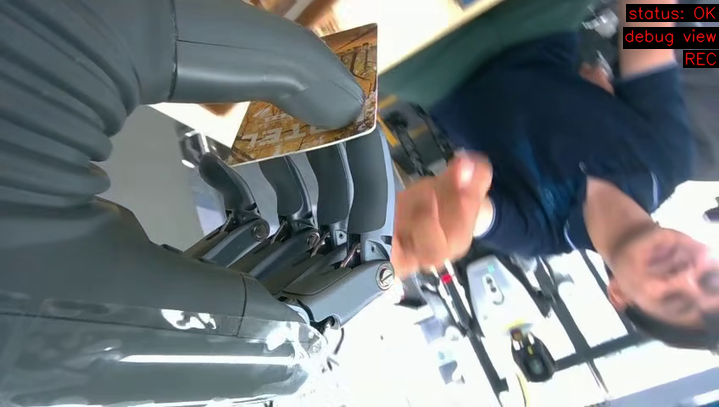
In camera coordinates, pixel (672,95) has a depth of 55.2 centimeters.
